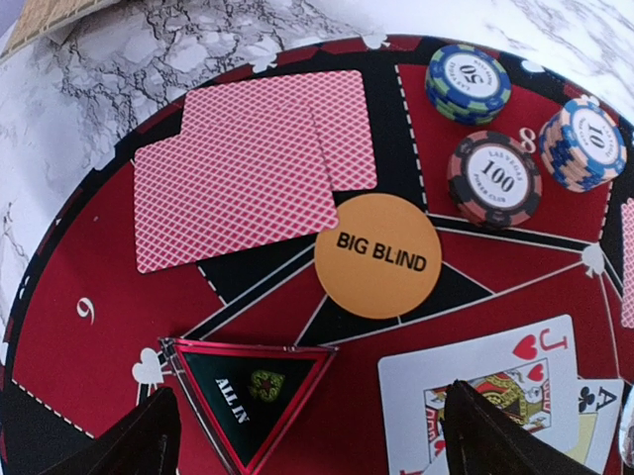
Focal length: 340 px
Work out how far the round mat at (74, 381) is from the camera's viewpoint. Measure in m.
0.13 meters.
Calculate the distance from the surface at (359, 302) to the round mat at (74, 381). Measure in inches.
5 inches.
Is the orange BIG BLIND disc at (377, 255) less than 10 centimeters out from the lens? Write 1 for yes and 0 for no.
0
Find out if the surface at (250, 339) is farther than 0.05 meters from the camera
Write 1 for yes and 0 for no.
1
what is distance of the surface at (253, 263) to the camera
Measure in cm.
13 centimeters.
